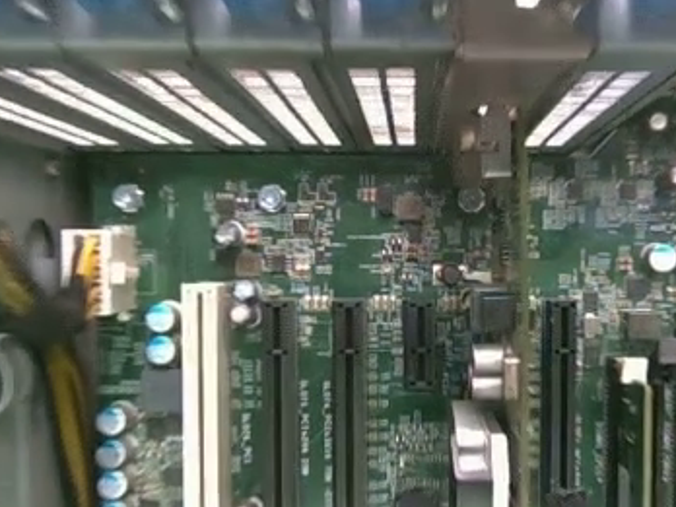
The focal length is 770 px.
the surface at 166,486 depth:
9 in
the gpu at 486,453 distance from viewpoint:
6 in
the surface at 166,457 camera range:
9 in
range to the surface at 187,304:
9 in
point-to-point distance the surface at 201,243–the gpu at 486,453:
5 in
